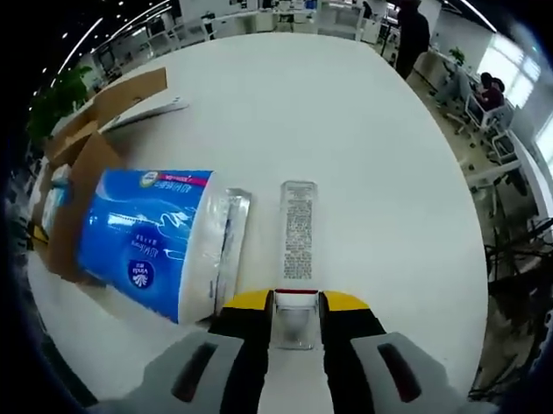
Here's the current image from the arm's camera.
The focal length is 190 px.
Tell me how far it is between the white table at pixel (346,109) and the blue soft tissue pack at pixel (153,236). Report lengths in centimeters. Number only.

27.1

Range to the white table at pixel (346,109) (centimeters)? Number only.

22.8

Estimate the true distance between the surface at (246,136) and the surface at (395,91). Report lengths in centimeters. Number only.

32.9

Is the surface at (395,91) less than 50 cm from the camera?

Yes.

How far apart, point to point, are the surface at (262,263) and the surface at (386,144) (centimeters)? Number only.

20.4

